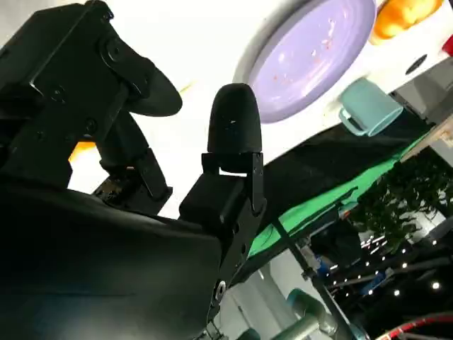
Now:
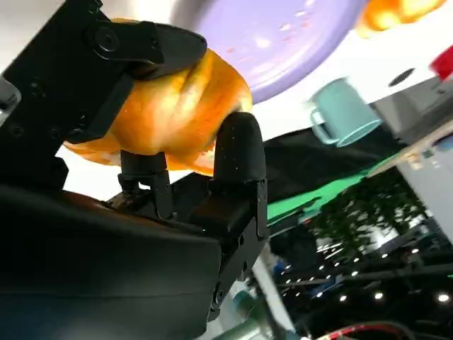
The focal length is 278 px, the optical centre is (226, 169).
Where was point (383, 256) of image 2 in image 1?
[434, 242]
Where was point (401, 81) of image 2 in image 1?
[417, 67]
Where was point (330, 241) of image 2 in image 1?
[373, 234]
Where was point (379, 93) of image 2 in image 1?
[397, 84]
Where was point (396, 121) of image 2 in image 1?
[420, 103]
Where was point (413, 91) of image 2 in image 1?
[432, 71]
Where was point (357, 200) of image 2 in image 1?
[393, 188]
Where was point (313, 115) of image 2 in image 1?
[342, 112]
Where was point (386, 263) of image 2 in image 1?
[438, 249]
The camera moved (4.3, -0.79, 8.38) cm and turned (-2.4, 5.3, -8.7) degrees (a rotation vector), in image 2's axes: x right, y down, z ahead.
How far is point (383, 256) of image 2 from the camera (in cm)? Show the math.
In image 1: (434, 242)
Lens distortion: small
Without the rotation = (434, 242) rotated by (2.4, -5.3, 8.7) degrees = (383, 252)
Disparity in y = 252 - 256 = -4 px, too small to triangulate
Depth by eye ≈ 222.5 cm
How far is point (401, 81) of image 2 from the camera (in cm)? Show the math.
In image 1: (417, 67)
Lens distortion: small
Without the rotation = (417, 67) rotated by (2.4, -5.3, 8.7) degrees = (397, 87)
Disparity in y = 87 - 81 = 6 px, too small to triangulate
Depth by eye ≈ 56.4 cm
